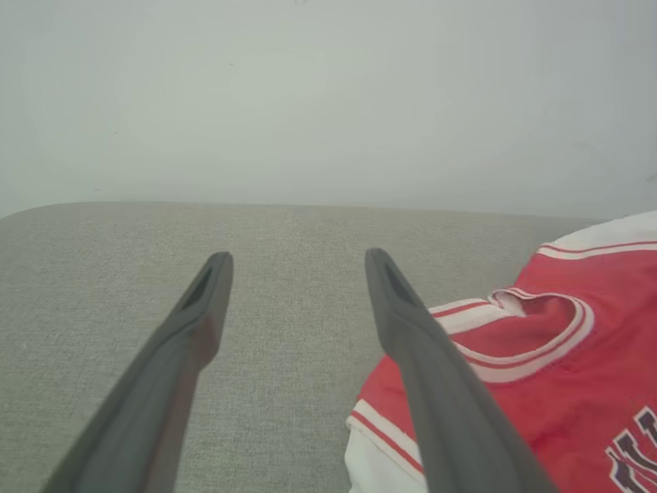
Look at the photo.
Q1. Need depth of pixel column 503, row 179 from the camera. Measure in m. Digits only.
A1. 0.671

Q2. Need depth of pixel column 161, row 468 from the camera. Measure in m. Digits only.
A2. 0.057

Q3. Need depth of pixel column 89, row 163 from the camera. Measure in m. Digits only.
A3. 0.593

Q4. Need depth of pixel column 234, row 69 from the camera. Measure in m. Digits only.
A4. 0.524

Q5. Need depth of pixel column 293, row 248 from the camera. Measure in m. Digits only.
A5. 0.362

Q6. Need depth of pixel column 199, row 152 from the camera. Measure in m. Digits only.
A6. 0.595

